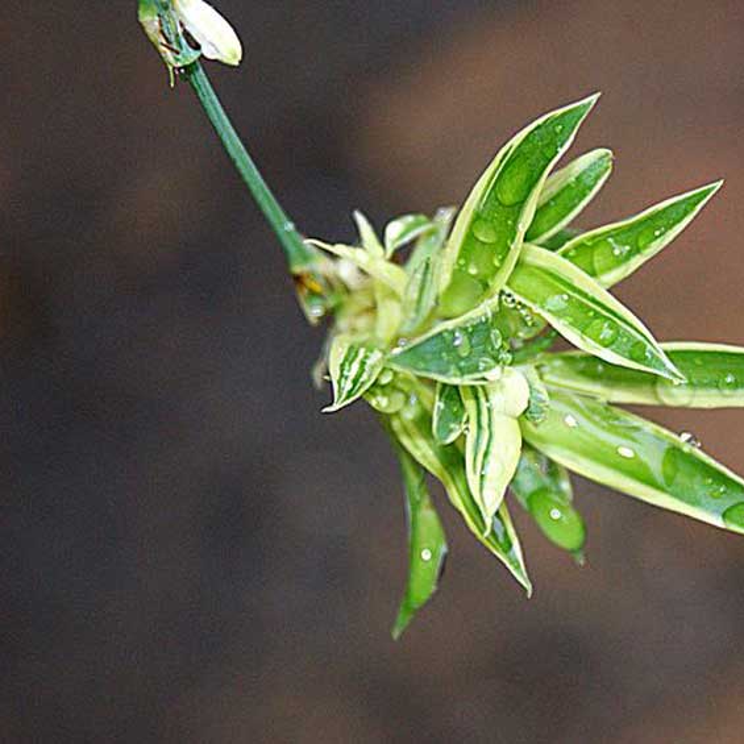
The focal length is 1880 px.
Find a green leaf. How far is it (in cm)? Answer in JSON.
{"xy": [715, 377], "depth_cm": 24.3}
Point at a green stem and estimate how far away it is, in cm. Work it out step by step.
Position in the image: (252, 175)
Edges: (188, 65), (307, 270)
Size in the image = sqrt((307 - 188)^2 + (270 - 65)^2) = 237 px
Physical size: about 3.0 cm
Distance = focal length * physical size / size in the image = 1880 * 3.0 / 237 = 23.8 cm
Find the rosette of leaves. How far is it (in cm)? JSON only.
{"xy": [528, 397], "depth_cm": 22.7}
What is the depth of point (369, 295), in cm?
25.5
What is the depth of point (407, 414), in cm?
24.5
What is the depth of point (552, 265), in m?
0.230
